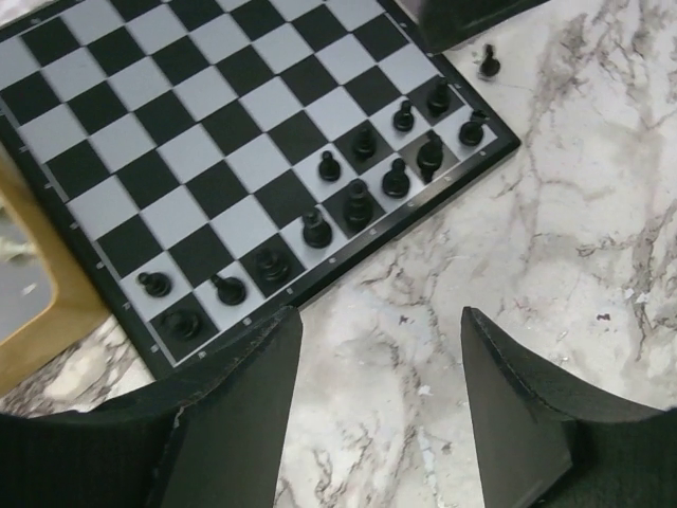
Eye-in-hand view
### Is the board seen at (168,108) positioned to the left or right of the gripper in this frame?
Left

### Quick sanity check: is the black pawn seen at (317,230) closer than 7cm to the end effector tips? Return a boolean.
False

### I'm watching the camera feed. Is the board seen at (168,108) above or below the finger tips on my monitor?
Above

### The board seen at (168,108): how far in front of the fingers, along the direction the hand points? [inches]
Around 7.7in

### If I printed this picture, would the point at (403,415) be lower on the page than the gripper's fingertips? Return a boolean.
True

